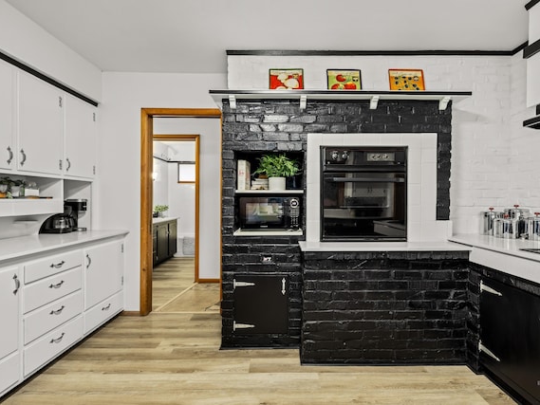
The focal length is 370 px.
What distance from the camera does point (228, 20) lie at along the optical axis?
9.19 feet

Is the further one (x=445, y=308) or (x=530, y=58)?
(x=445, y=308)

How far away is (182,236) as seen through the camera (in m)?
8.13

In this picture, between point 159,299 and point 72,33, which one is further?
point 159,299

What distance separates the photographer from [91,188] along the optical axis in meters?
3.94

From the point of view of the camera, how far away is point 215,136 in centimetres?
550

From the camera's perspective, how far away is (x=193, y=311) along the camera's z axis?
408 cm

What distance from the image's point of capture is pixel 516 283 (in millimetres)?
2206

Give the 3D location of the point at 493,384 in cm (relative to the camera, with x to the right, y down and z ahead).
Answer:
(150, 122, 244)

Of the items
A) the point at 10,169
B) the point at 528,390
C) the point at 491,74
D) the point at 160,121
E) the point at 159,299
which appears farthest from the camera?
the point at 160,121

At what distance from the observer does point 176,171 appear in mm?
8501

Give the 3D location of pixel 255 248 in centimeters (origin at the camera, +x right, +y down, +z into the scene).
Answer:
(-12, 38, 311)

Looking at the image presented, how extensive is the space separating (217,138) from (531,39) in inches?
158

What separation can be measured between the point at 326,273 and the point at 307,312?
33 centimetres

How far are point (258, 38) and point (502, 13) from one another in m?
1.84

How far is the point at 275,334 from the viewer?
10.1ft

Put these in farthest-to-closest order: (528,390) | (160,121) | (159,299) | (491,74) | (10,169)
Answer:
1. (160,121)
2. (159,299)
3. (491,74)
4. (10,169)
5. (528,390)

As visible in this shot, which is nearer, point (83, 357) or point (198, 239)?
point (83, 357)

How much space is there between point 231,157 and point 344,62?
136 centimetres

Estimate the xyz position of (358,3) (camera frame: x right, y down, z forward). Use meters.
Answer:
(0.61, -1.37, 2.52)

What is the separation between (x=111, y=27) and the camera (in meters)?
2.99

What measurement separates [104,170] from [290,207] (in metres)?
2.11

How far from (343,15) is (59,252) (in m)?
2.75
